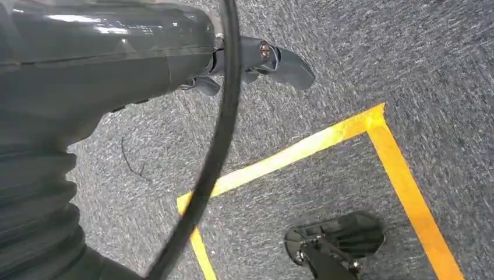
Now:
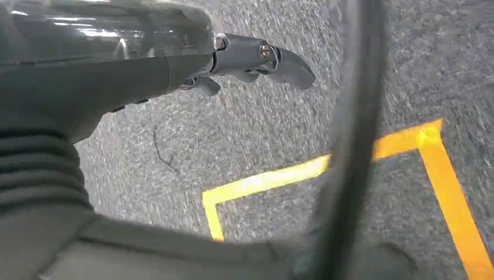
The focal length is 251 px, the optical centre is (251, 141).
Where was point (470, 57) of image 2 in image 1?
[400, 45]
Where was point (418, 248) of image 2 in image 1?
[377, 222]
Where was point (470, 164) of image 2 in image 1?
[411, 140]
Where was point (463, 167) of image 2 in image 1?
[405, 144]
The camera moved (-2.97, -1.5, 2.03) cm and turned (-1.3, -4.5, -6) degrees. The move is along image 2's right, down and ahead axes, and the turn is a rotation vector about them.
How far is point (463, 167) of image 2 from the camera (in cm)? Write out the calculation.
In image 1: (405, 144)
Lens distortion: small
With the camera's turn undone = (405, 144) rotated by (1.3, 4.5, 6) degrees = (432, 156)
Disparity in x = 432 − 463 = -31 px
Pixels from centre = 432 − 251 = 181 px
Depth = (focal length × move right − pixels from centre × move ahead) ÷ disparity = (251 × (-2.97) − 181 × 2.03) ÷ (-31) = (-745.47 − 367.43) ÷ (-31) = -1112.9 ÷ (-31) = 35.9 cm
